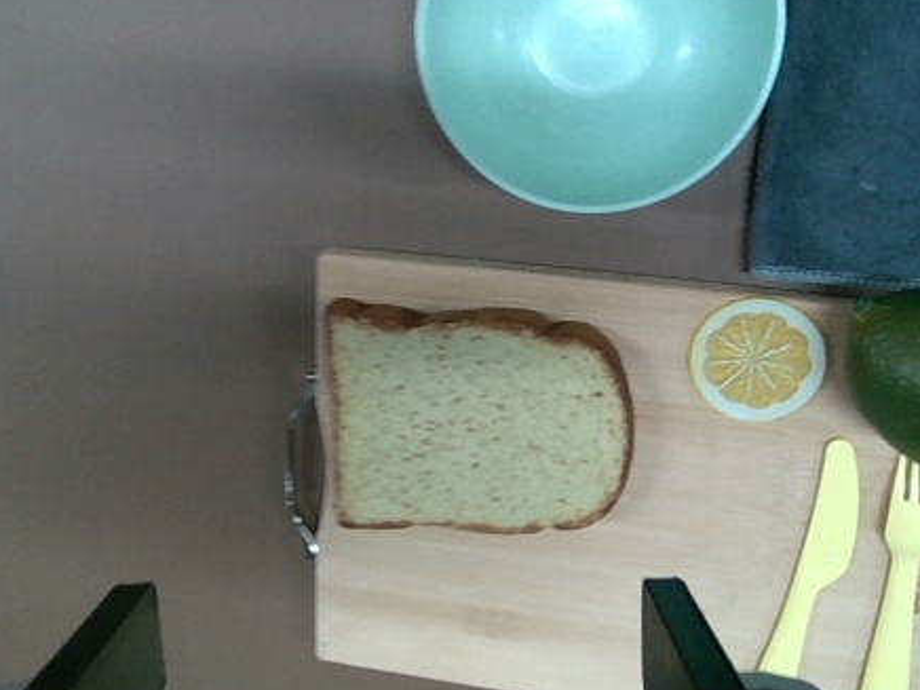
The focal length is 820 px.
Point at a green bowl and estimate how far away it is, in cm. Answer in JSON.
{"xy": [600, 15], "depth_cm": 33.9}
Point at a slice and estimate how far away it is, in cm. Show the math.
Position in the image: (482, 418)
Endpoints: (332, 411), (631, 424)
Apparent span = √((631 - 332)² + (424 - 411)²) = 299 px
Physical span ≈ 14.1 cm
Distance = focal length · physical span / apparent span = 820 · 14.1 / 299 = 38.7 cm
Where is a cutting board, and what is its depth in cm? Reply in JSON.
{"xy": [528, 612], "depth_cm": 42.9}
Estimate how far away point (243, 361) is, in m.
0.422
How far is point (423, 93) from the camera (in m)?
0.368
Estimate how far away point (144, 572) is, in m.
0.470
